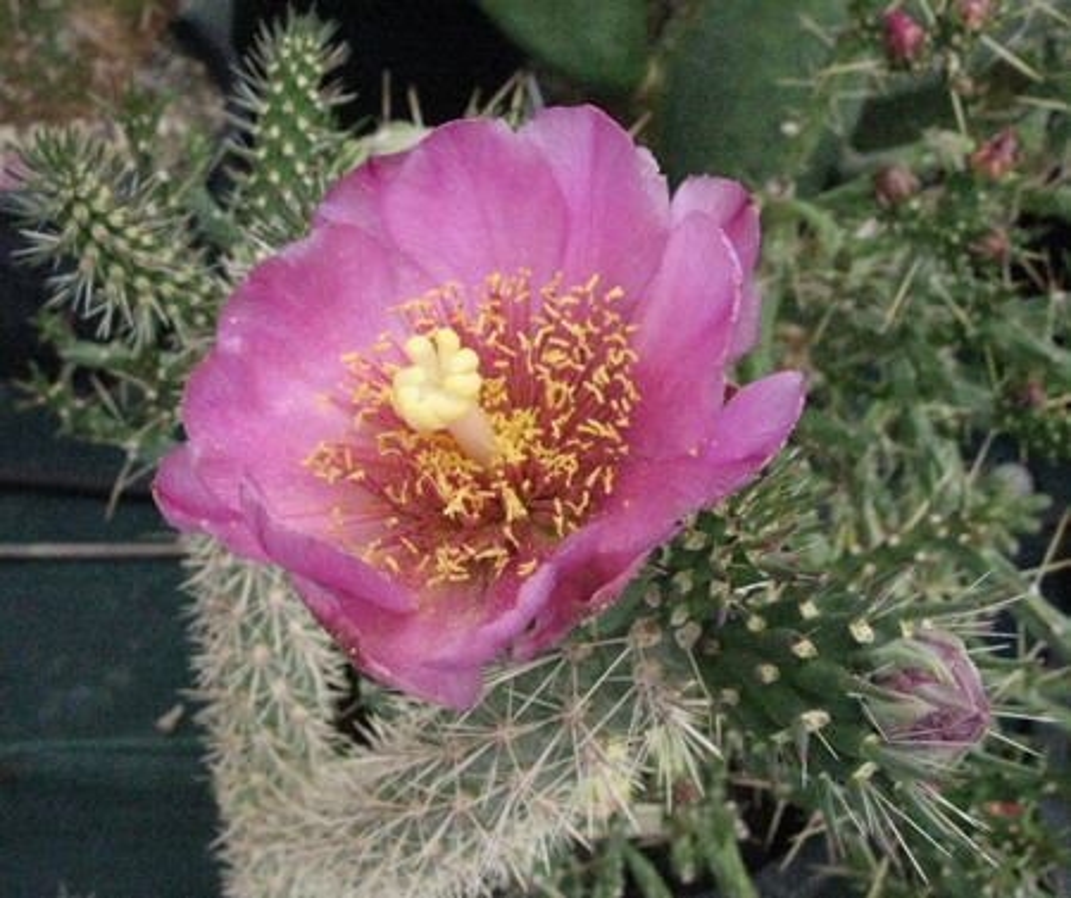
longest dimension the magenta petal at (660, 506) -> 39 mm
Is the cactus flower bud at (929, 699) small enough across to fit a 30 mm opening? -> yes
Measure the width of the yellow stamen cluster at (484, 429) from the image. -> 43 mm
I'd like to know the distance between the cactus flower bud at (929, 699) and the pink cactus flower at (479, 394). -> 66 mm
